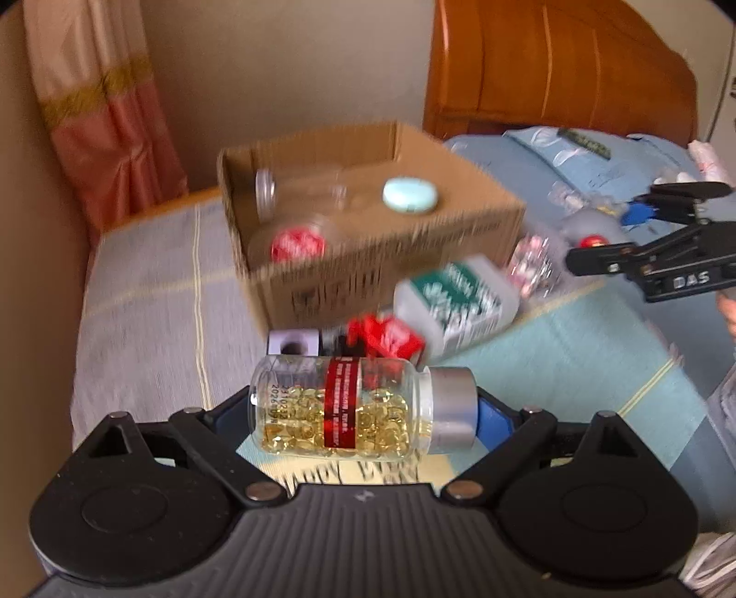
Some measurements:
How much distance separates the camera from the spot at pixel (339,306) in centimeters? Format: JSON
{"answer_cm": 26.3}

Could you figure out which of the spot at pixel (288,325) and the spot at pixel (300,109) is farther away? Format: JSON
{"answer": "spot at pixel (300,109)"}

From where this photo was taken, how far away is the spot at pixel (283,44) in centimeters? Format: JSON
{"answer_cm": 67.6}

160 centimeters — is the spot at pixel (195,85) closer than that to the camera? Format: JSON
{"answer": true}

The spot at pixel (340,325) is how far from the camera in centimeters? Format: JSON
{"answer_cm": 28.1}

Find the depth of the spot at pixel (520,515). [centimeters] Format: JSON
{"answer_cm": 4.9}

Estimate, in the real 3D scene, the distance from the spot at pixel (300,109) to the spot at pixel (339,306). [centimeters] Format: JSON
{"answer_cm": 81.7}

